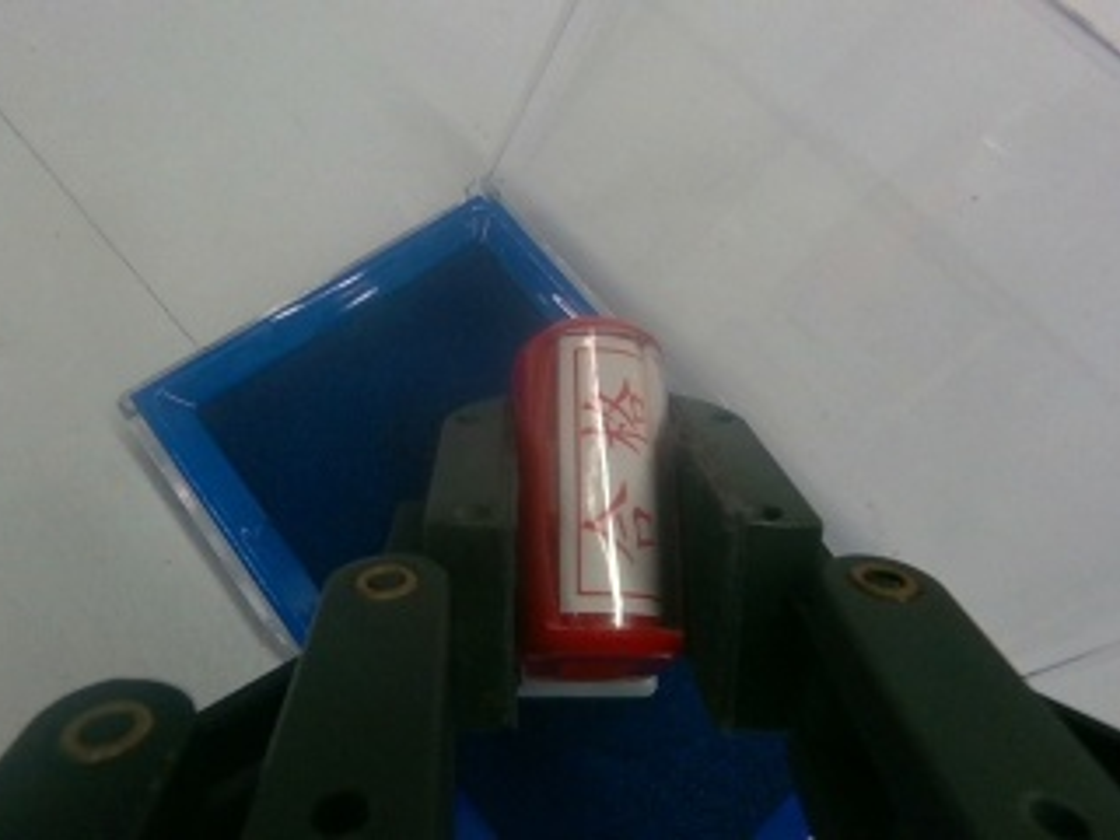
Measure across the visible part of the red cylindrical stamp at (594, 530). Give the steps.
Real span: about 4.3 cm
Endpoints: (582, 319), (603, 676)
Apparent span = sqrt((603 - 582)^2 + (676 - 319)^2) = 358 px
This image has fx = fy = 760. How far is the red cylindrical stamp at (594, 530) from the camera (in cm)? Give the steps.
Depth = focal length * real span / apparent span = 760 * 4.3 / 358 = 9.1 cm
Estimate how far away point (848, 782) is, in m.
0.065
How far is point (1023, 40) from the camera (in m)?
0.234
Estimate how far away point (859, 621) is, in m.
0.064
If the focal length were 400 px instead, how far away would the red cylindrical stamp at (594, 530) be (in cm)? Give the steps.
Depth = focal length * real span / apparent span = 400 * 4.3 / 358 = 4.8 cm
